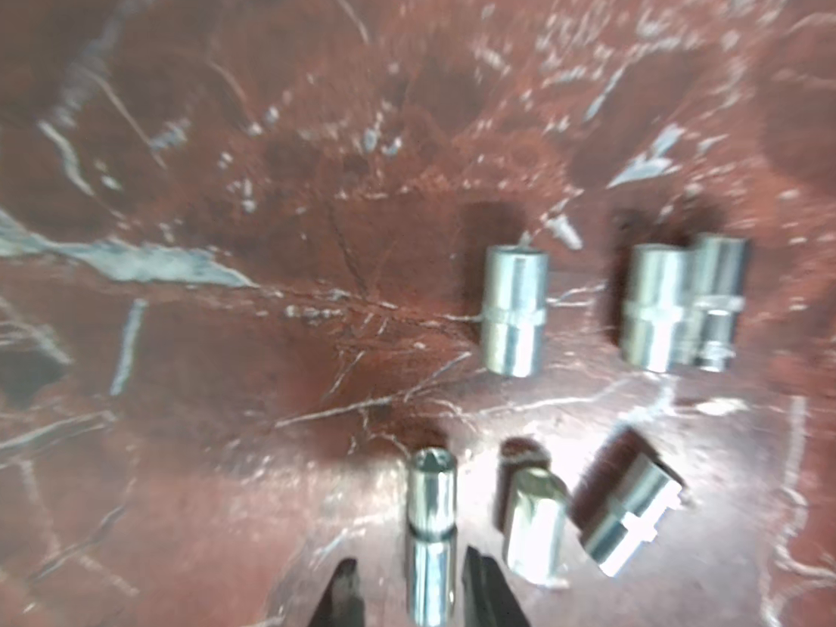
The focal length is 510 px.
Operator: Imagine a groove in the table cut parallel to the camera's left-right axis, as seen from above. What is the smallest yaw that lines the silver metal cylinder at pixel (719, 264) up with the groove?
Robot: ~88°
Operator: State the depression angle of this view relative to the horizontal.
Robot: ~74°
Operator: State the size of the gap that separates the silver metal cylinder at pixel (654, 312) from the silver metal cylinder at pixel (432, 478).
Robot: ~0.042 meters
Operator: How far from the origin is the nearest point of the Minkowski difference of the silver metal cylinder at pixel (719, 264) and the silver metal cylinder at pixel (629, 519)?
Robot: ~0.022 meters
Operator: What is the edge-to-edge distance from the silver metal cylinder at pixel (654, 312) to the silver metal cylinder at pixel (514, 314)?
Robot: ~0.018 meters
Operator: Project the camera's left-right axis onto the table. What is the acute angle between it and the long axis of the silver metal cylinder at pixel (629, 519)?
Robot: ~57°
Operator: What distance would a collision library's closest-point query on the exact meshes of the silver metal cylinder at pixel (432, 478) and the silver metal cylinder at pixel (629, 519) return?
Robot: ~0.030 meters
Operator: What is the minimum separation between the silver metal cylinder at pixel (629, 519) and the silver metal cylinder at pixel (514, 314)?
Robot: ~0.035 meters
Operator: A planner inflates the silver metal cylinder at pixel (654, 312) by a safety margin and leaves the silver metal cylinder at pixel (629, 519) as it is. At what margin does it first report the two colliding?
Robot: ~0.020 meters
